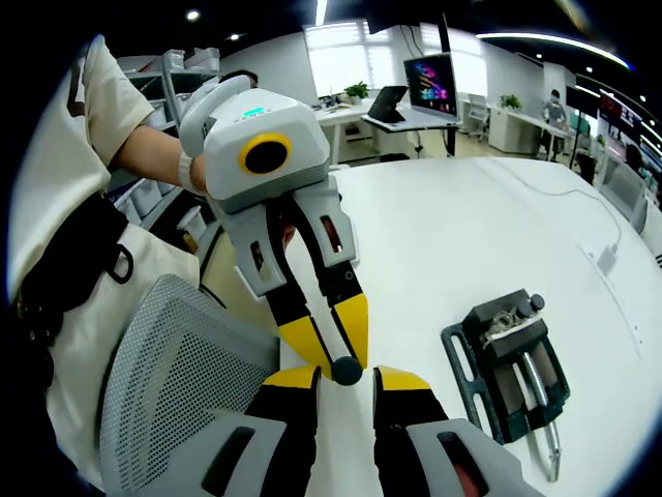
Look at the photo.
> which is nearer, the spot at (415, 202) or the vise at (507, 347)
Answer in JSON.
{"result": "vise at (507, 347)"}
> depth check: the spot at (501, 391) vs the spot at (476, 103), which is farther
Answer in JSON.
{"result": "spot at (476, 103)"}
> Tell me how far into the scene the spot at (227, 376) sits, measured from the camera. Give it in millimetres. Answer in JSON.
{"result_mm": 187}
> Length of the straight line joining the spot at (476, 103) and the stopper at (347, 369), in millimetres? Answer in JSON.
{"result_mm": 4648}
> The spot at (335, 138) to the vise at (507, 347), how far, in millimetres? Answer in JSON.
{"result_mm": 2080}
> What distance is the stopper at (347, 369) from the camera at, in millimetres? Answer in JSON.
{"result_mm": 117}
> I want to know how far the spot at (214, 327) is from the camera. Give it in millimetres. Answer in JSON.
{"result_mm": 194}
